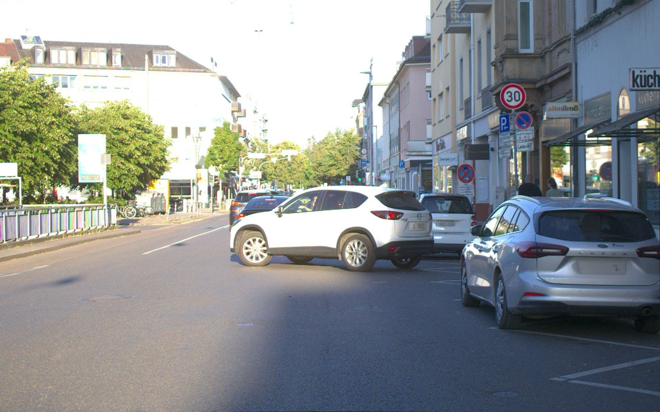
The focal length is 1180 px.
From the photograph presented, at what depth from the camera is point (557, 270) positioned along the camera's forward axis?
1201 cm

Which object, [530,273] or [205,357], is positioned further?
[530,273]

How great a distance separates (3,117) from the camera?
56099 mm

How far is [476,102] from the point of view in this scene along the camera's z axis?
5167cm

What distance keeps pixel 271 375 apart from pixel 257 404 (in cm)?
121

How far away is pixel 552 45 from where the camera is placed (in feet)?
111

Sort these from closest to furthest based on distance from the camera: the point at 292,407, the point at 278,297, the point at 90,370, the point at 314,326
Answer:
1. the point at 292,407
2. the point at 90,370
3. the point at 314,326
4. the point at 278,297

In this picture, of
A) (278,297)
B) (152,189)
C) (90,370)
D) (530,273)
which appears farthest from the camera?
(152,189)

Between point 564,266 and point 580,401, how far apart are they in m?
3.63

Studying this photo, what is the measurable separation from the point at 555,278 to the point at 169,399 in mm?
4975

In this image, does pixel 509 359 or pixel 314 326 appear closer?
pixel 509 359

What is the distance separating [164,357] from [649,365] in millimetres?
4333

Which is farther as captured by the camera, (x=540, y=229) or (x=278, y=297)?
(x=278, y=297)

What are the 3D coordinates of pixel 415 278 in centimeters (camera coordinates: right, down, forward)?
(157, 136, 2099)

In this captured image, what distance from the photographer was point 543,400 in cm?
849

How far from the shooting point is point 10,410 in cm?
801

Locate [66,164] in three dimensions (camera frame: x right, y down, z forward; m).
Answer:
(-13.48, -1.89, 60.86)

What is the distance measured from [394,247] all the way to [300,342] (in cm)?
1093

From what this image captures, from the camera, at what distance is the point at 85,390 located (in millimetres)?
8799

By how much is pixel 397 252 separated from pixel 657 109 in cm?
589

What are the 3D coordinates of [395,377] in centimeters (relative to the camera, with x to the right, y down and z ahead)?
(54, 141, 952)

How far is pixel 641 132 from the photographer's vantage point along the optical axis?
22.4 metres

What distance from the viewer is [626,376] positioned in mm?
9635
